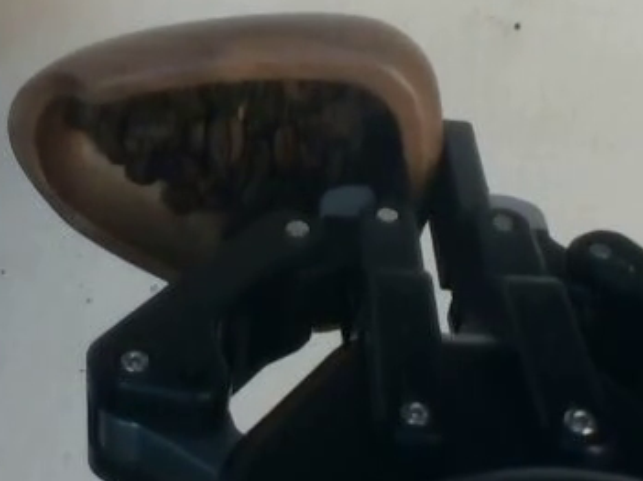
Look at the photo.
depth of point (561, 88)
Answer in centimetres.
approximately 48.5 centimetres

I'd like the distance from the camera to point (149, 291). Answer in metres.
approximately 0.473 metres

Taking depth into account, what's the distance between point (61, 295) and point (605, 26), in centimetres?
approximately 25.1 centimetres

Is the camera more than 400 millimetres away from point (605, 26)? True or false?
true

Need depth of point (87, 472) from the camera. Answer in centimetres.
approximately 51.3 centimetres

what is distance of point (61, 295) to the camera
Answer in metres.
approximately 0.461 metres

